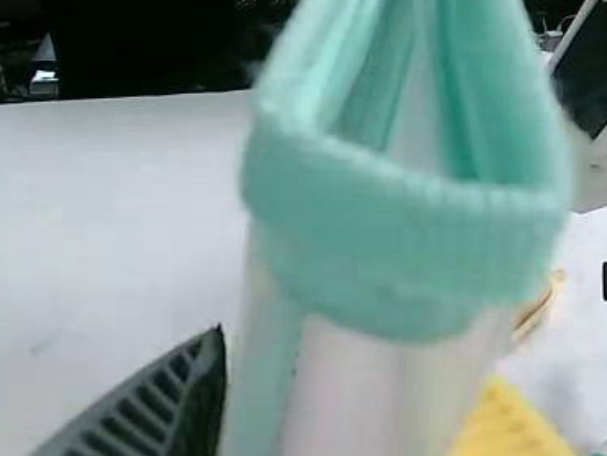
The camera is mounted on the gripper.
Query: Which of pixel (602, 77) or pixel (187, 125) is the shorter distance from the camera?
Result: pixel (602, 77)
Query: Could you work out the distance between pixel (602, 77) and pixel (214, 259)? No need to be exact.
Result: 205 mm
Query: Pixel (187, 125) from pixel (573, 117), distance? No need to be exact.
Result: 274 mm
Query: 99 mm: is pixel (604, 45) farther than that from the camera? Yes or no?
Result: yes
